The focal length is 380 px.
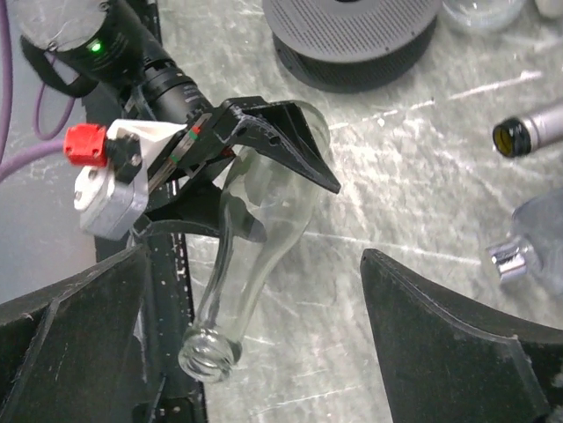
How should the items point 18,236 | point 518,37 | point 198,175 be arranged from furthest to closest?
point 18,236
point 518,37
point 198,175

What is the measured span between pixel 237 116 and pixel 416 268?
10.67 inches

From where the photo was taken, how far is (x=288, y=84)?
1.563 ft

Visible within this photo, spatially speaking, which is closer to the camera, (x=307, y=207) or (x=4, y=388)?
(x=4, y=388)

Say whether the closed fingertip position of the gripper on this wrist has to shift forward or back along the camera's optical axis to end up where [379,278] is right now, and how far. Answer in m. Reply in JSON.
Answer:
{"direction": "back", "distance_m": 0.023}

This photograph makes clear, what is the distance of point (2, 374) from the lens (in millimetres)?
68

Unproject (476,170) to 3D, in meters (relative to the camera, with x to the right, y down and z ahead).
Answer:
(0.208, -0.044, 0.415)

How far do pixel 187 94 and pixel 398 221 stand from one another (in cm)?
26.0

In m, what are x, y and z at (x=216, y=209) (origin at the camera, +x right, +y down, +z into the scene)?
(-0.056, -0.002, 0.329)

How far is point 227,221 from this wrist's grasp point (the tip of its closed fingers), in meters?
0.13

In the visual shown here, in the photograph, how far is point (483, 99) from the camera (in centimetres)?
43.0

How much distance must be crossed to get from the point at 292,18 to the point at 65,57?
273mm

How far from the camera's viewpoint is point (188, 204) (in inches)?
12.21

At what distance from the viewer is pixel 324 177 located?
296 mm

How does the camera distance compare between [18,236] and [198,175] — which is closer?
[198,175]

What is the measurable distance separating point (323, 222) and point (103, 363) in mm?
338

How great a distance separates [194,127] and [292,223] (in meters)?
0.11

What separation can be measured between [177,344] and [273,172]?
0.824ft

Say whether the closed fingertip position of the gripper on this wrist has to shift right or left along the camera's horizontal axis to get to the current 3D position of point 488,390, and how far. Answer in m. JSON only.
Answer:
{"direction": "right", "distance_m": 0.046}

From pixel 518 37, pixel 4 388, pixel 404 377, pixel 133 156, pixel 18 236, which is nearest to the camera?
pixel 4 388

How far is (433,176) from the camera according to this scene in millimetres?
421

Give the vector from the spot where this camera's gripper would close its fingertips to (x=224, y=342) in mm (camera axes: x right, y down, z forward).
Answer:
(-18, 51, 51)

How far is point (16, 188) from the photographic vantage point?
51.8 centimetres

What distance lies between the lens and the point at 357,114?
0.45 metres

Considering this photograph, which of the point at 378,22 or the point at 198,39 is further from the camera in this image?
the point at 198,39

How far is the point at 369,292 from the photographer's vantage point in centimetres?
13.9

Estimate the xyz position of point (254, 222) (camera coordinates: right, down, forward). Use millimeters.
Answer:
(-20, 8, 281)
